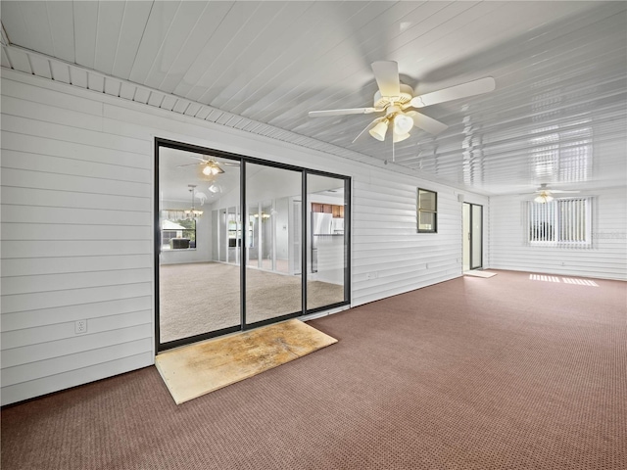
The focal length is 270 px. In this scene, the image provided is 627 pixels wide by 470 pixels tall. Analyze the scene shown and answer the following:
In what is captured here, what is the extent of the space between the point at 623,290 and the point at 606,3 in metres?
7.63

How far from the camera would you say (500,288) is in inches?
254

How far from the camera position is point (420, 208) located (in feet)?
21.3

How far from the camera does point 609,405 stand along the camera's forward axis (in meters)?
2.05

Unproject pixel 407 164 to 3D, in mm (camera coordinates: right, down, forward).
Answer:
(1845, -1401, 5312)

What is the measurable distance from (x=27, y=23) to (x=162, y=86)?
2.84 feet

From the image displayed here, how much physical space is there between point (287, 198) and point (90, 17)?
5.70 metres

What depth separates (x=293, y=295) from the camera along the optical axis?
5457 millimetres

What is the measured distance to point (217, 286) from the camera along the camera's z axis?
5996mm

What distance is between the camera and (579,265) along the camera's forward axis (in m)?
8.07

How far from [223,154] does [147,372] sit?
8.12ft

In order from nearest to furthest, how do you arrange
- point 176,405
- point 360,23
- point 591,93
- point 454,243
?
1. point 360,23
2. point 176,405
3. point 591,93
4. point 454,243

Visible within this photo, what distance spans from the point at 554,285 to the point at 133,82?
9178 mm

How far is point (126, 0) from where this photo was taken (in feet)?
5.13

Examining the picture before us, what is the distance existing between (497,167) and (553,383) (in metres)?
4.38

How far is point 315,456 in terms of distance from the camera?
5.32 ft

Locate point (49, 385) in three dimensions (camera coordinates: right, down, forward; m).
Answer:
(-2.21, 1.26, 2.25)

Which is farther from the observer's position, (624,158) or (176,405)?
(624,158)

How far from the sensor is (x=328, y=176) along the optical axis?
177 inches

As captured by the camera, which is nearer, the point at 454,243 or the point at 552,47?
the point at 552,47

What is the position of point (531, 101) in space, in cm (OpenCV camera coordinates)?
(219, -134, 271)

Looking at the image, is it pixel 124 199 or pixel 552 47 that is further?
pixel 124 199

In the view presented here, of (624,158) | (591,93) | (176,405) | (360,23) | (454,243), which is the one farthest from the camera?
(454,243)
